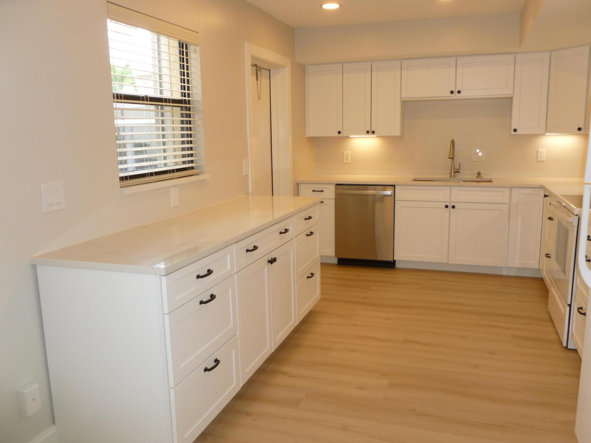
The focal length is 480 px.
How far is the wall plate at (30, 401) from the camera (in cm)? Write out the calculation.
Endpoints: (26, 384), (31, 415)
Physical size: about 12.8 cm
Size in pixels = sqrt((31 - 26)^2 + (415 - 384)^2) = 31 px
Distance from the camera = focal length * physical size / size in pixels = 480 * 12.8 / 31 = 198.2 cm
